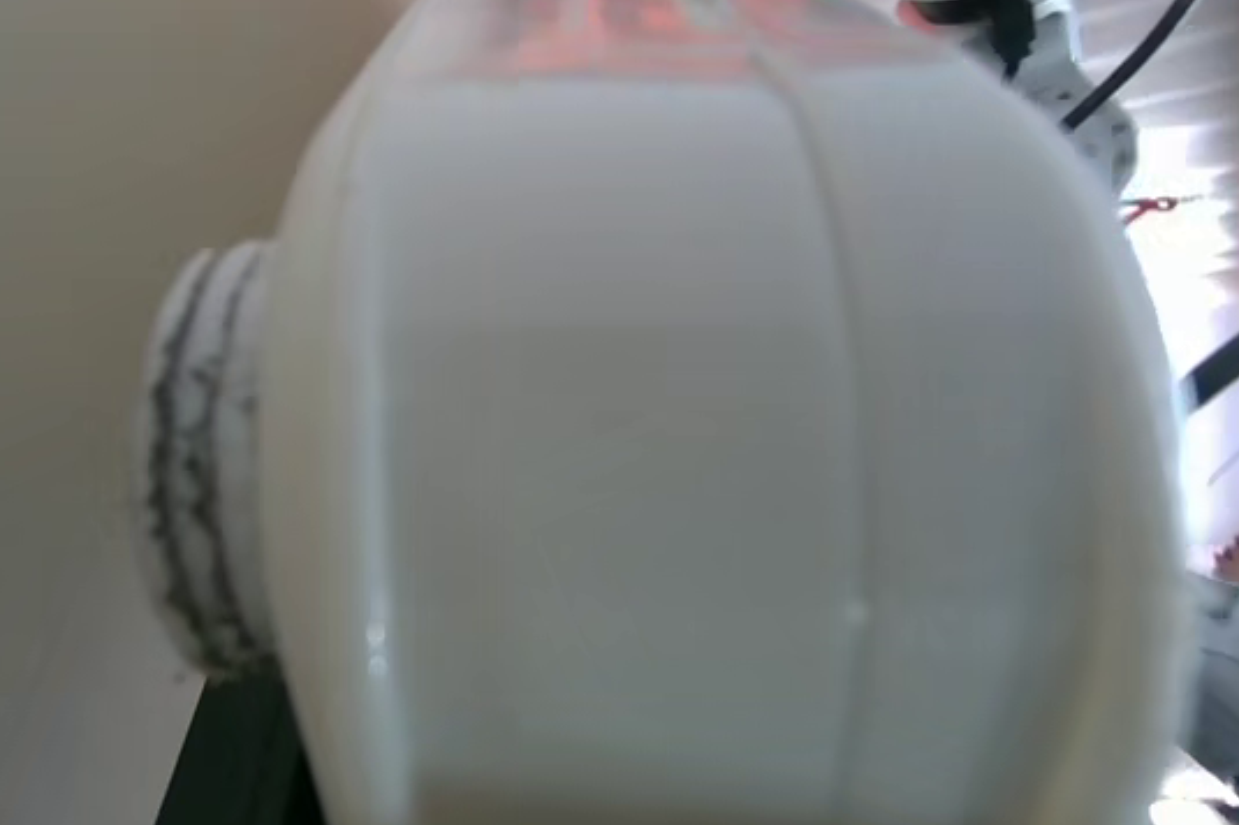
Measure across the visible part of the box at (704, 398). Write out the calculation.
Physical size: about 6.3 cm
Opposite edges: (262, 398), (1175, 398)
Size in the image = 1175 - 262 = 913 px
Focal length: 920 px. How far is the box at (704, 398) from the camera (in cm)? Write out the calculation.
Distance from the camera = focal length * physical size / size in the image = 920 * 6.3 / 913 = 6.3 cm
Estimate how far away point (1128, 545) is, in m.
0.06
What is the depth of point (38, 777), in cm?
7.8
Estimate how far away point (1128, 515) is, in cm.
6.0
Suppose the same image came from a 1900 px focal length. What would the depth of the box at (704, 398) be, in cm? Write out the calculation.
Distance from the camera = focal length * physical size / size in the image = 1900 * 6.3 / 913 = 13.1 cm
